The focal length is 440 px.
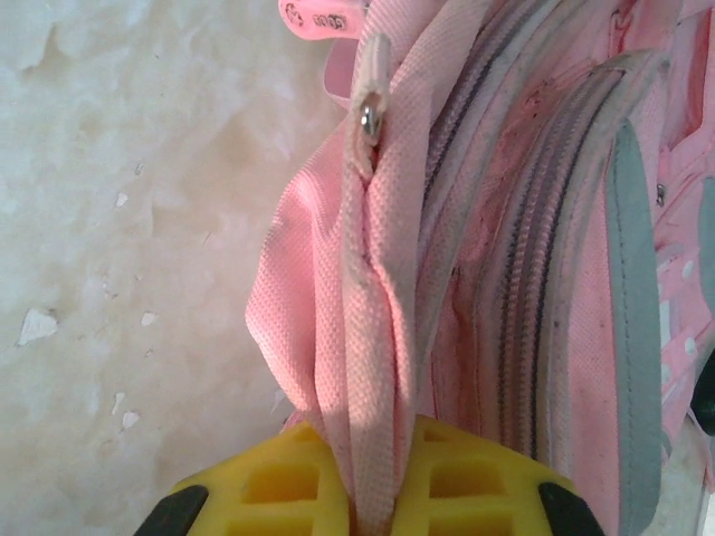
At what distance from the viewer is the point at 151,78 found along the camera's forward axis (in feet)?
0.640

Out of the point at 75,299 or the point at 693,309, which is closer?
the point at 75,299

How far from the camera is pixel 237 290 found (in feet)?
0.722

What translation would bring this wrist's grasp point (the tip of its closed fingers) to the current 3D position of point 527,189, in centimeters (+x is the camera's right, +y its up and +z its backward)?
(3.8, 5.4, -0.5)

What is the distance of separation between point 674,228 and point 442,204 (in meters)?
0.250

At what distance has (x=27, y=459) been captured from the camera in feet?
0.606

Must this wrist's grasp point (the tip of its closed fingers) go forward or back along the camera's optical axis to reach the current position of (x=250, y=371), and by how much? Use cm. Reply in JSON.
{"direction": "forward", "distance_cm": 13.3}

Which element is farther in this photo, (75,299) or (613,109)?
(75,299)

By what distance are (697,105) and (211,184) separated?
286 millimetres

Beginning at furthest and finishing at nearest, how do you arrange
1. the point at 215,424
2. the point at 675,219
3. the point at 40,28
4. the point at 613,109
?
the point at 675,219
the point at 215,424
the point at 40,28
the point at 613,109

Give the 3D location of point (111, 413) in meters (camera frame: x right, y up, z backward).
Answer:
(-0.112, -0.064, -0.198)

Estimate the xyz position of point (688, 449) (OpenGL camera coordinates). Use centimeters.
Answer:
(33.6, -17.9, -44.1)

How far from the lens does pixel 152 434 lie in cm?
20.7

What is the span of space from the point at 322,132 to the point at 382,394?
19.5 cm

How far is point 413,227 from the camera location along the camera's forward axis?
71mm

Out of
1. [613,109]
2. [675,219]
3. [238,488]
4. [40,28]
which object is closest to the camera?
[238,488]

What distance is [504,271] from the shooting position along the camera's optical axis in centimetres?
9.9

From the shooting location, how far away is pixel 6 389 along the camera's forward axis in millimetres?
179

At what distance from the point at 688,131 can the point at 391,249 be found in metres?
0.285

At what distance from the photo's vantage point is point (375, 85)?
2.74 inches

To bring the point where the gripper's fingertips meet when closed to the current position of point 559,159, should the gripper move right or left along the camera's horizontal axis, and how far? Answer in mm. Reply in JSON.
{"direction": "right", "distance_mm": 44}

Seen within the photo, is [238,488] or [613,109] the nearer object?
[238,488]

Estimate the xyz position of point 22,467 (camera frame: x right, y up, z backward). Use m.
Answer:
(-0.142, -0.082, -0.184)

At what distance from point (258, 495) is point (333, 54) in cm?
22.2

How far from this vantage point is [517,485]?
6.3 cm

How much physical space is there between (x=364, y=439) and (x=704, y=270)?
32.0 centimetres

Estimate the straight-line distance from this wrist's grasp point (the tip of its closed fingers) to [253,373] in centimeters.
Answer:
14.6
